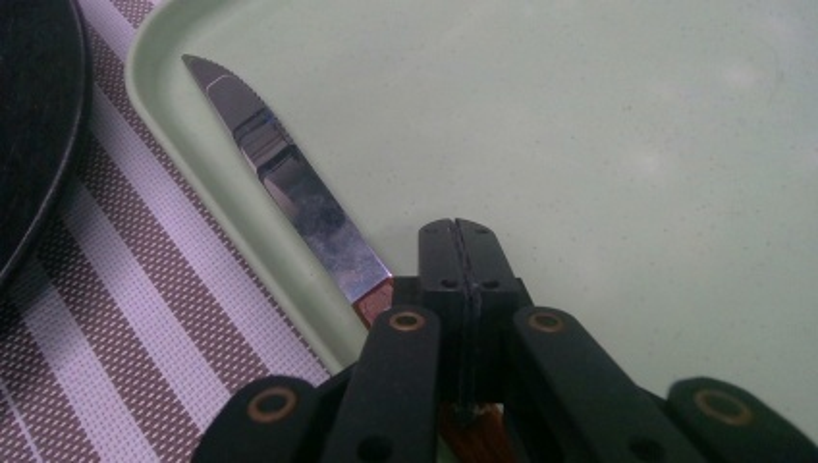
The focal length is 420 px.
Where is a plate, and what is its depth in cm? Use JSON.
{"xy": [43, 47], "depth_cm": 12.9}
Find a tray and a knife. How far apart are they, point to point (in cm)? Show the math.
Tray: at (597, 126), depth ≈ 13.0 cm
Knife: at (296, 188), depth ≈ 10.7 cm
Offset in the image plane ≈ 9.0 cm
Depth offset = 13.0 - 10.7 = 2.3 cm
Total distance = √(offset in the image plane² + depth offset²) = √(9.0² + 2.3²) = 9.3 cm
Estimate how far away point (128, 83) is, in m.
0.13
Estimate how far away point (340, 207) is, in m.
0.11
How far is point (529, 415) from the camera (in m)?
0.07
